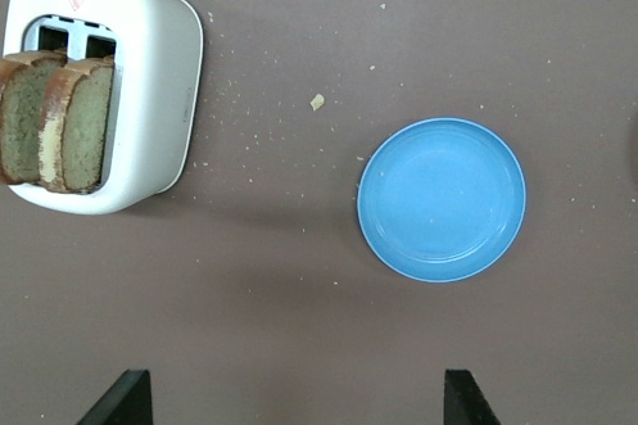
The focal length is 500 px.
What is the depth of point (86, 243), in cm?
62.6
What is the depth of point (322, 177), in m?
0.607
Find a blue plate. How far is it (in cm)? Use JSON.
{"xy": [442, 195], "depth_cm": 60.5}
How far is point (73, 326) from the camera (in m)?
0.648
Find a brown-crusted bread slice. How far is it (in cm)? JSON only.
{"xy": [10, 84], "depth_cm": 36.5}
